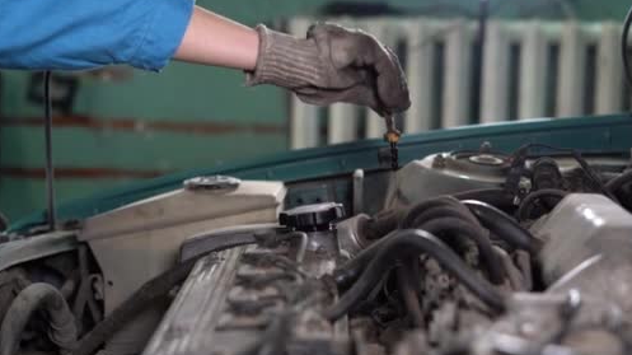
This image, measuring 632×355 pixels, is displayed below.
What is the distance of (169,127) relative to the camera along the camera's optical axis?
11.9 ft

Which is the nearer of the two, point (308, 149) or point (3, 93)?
point (308, 149)

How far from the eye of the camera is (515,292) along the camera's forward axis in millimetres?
1004

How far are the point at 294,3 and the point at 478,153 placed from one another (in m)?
2.08

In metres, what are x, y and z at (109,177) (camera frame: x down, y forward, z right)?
(0.00, 3.70, -0.83)

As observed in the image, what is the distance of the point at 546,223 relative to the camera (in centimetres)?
114

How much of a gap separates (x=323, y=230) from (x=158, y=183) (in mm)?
769

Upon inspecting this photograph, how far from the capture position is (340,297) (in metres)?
1.05

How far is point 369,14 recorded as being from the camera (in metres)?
3.46

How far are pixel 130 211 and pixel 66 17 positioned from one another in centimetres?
41

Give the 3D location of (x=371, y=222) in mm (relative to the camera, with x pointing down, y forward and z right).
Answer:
(64, 1313, 80)

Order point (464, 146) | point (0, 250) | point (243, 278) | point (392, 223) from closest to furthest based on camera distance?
point (243, 278) < point (392, 223) < point (0, 250) < point (464, 146)

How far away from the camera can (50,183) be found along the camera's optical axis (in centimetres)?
175

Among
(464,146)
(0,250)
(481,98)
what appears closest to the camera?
(0,250)

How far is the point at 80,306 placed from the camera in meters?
1.60

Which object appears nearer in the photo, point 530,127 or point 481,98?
point 530,127

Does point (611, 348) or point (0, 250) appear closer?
point (611, 348)

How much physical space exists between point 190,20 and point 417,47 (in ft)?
6.94

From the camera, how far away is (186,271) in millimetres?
1351

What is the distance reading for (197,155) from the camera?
12.0 feet

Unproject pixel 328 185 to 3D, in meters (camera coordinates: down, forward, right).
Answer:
(0.01, 1.78, 0.02)

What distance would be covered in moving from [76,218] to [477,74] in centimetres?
203

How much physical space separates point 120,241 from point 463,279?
2.67ft
